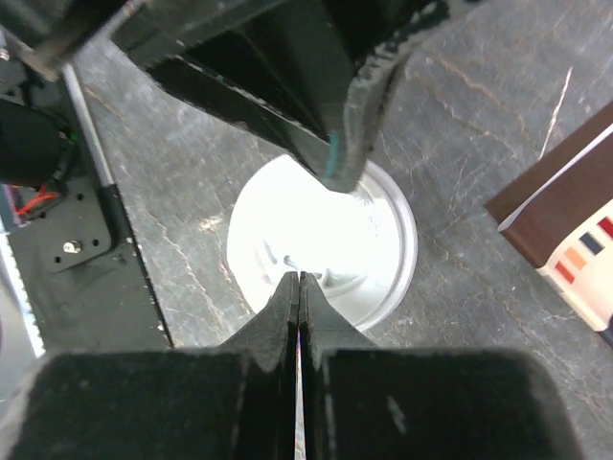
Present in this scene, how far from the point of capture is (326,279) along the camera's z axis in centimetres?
14.5

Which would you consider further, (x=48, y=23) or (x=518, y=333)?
(x=518, y=333)

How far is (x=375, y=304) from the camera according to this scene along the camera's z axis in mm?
139

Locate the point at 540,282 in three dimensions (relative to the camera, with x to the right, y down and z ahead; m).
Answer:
(0.154, 0.033, 0.242)

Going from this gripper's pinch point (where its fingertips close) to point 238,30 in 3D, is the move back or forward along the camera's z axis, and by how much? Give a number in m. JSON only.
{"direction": "back", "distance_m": 0.064}

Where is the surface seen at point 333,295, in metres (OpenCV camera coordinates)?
(0.011, 0.025, 0.144)

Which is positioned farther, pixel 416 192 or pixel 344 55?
pixel 416 192

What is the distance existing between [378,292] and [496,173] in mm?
159

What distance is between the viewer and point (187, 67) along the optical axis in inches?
3.77

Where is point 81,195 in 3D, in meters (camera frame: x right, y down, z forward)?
(-0.185, -0.029, 0.308)

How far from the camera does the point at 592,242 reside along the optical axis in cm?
23.3

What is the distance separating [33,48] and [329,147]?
2.85 inches

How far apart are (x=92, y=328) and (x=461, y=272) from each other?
0.969 feet

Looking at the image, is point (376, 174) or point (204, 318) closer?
point (376, 174)

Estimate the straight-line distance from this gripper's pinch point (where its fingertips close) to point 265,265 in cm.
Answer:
1.6

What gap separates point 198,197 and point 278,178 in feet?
0.53

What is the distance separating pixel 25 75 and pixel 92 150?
3.38 inches

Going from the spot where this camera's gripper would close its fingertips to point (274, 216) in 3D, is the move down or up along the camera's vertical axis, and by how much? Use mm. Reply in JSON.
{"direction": "up", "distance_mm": 27}

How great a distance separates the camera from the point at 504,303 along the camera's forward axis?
0.25 meters

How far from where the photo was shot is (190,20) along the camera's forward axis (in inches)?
2.12

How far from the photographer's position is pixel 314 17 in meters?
0.06

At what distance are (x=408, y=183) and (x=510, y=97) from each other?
0.09m

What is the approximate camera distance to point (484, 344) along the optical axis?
25.0 cm

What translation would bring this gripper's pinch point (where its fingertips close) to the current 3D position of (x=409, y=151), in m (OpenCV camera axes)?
(0.074, -0.075, 0.109)

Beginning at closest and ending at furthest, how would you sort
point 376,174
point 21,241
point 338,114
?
point 338,114, point 376,174, point 21,241

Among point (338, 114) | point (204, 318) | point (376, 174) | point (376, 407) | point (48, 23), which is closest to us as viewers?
point (376, 407)

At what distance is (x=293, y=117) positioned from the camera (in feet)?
0.34
